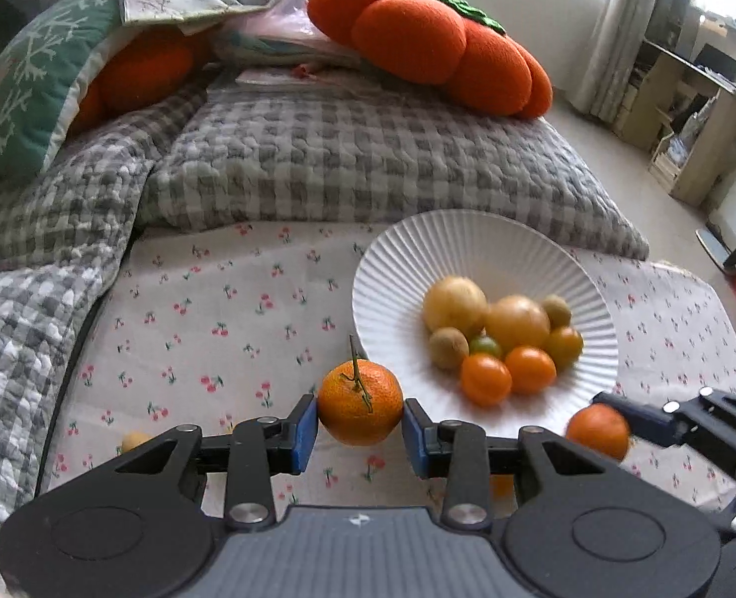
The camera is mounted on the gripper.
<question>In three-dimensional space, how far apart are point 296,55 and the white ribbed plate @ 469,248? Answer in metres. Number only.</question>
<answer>0.378</answer>
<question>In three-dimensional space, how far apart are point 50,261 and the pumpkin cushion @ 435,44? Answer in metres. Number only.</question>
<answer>0.458</answer>
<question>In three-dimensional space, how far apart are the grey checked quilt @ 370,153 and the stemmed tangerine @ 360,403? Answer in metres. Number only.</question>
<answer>0.271</answer>
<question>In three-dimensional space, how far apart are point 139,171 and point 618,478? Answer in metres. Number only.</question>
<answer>0.402</answer>
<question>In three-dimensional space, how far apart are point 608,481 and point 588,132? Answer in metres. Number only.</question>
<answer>2.260</answer>
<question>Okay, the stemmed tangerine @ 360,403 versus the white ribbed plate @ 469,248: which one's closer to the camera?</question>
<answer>stemmed tangerine</answer>
